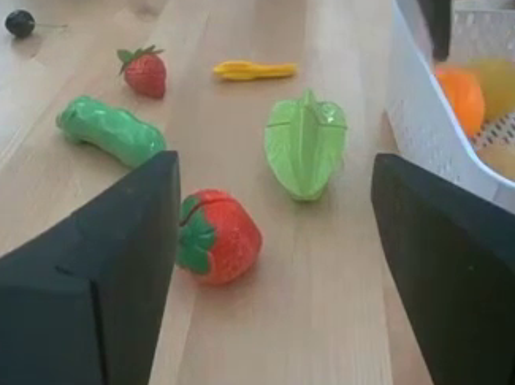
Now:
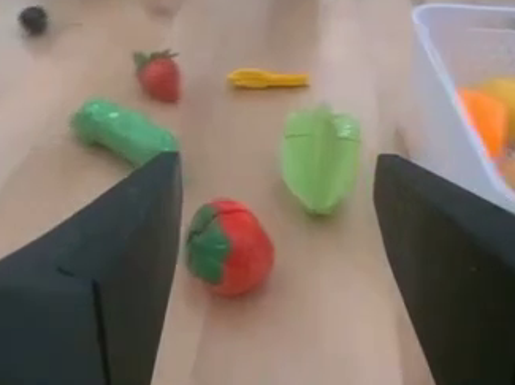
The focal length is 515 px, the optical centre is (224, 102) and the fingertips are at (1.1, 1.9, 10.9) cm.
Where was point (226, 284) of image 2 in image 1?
[213, 274]
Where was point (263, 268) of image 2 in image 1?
[251, 256]
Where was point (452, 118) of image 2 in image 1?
[432, 97]
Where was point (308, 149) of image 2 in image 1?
[293, 137]
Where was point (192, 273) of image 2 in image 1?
[179, 264]
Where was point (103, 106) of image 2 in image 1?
[89, 105]
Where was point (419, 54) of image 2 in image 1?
[398, 37]
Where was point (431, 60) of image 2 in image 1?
[410, 42]
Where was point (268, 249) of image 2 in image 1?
[255, 237]
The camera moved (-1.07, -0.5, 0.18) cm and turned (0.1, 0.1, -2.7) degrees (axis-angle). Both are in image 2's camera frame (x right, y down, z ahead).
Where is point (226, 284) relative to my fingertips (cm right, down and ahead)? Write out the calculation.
In image 1: (213, 274)
Lens distortion: small
Without the rotation = (213, 274) rotated by (-0.1, -0.1, 2.7) degrees = (204, 274)
Shift in x = 204 - 226 = -22 px
Pixels from centre = 204 - 224 = -20 px
Depth = (focal length · move right - pixels from centre · move ahead) / shift = (515 · (-1.07) - (-20) · 0.18) / (-22) = (-551.05 - (-3.6)) / (-22) = -547.45 / (-22) = 24.9 cm
Right of the camera = (x - centre x) · depth / focal length = (226 - 224) · 24.9 / 515 = 0.1 cm
Down from the camera = (y - centre y) · depth / focal length = (284 - 102) · 24.9 / 515 = 8.8 cm
From the fingertips = (right, down, depth) - fingertips = (0.1, 8.8, 24.9) - (1.1, 1.9, 10.9) = (-1.0, 6.9, 14.0) cm
If I closed now, would that point be between the fingertips? no
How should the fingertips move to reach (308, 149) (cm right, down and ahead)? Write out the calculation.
In image 1: (293, 137)
Lens distortion: small
Without the rotation = (293, 137) rotated by (-0.1, -0.1, 2.7) degrees = (290, 141)
Shift in x = 290 - 308 = -18 px
Pixels from centre = 290 - 224 = 66 px
Depth = (focal length · move right - pixels from centre · move ahead) / shift = (515 · (-1.07) - 66 · 0.18) / (-18) = (-551.05 - 11.88) / (-18) = -562.93 / (-18) = 31.3 cm
Right of the camera = (x - centre x) · depth / focal length = (308 - 224) · 31.3 / 515 = 5.1 cm
Down from the camera = (y - centre y) · depth / focal length = (149 - 102) · 31.3 / 515 = 2.9 cm
From the fingertips = (right, down, depth) - fingertips = (5.1, 2.9, 31.3) - (1.1, 1.9, 10.9) = (4.0, 1.0, 20.4) cm
If I closed now, would that point be between the fingertips? no
